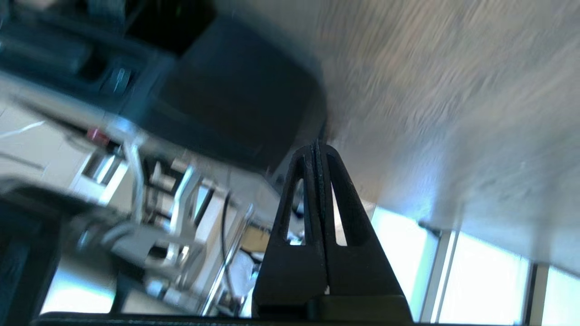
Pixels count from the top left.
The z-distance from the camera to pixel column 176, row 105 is 27.8 cm.
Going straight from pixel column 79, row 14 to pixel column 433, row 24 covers 38.8 cm.
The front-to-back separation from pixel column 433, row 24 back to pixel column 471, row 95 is 7.5 cm.
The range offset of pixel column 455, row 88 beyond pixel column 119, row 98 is 15.7 cm.
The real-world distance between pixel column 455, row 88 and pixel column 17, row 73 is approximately 50.0 cm.
